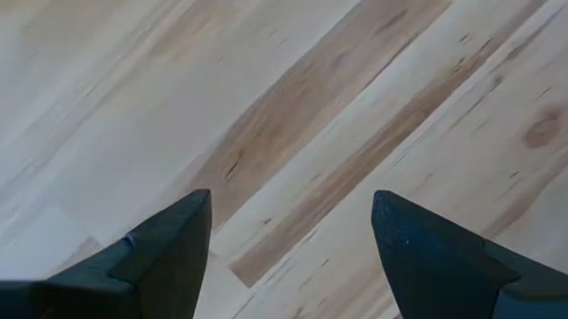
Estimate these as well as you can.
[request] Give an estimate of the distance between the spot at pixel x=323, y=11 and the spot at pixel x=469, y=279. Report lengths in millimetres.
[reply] Straight line: 208 mm.
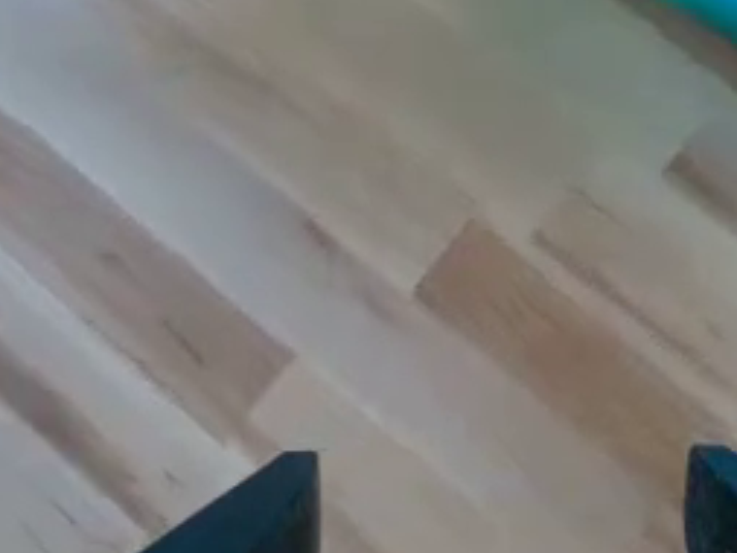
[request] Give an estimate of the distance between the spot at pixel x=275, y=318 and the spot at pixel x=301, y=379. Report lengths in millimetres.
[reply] Straight line: 26 mm.
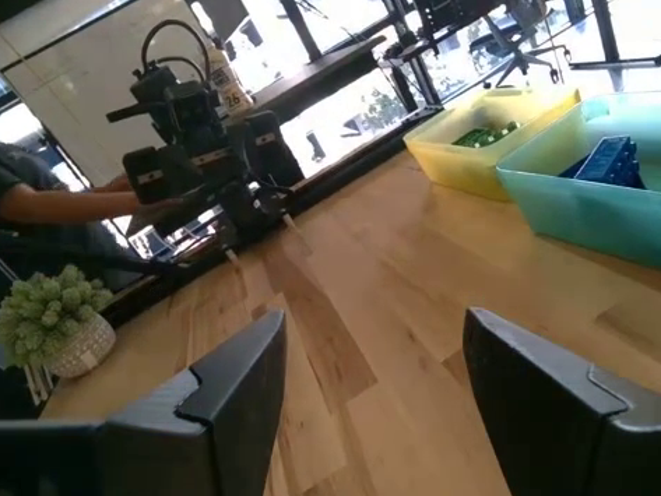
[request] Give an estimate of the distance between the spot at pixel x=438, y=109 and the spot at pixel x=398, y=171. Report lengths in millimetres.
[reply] Straight line: 173 mm.
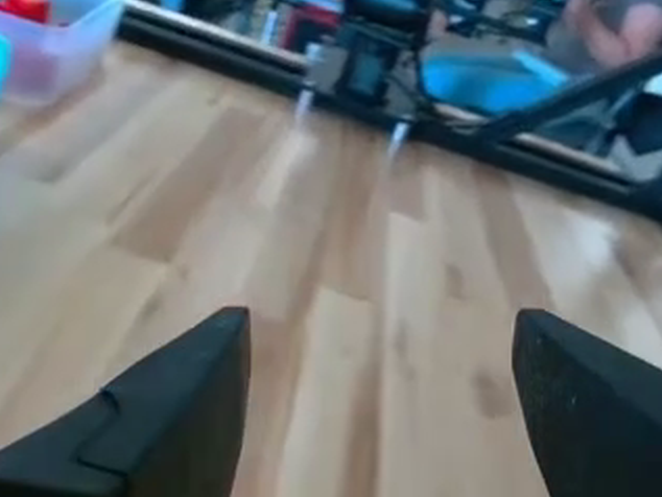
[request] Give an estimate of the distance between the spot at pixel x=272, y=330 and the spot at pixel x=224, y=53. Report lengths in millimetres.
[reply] Straight line: 457 mm.
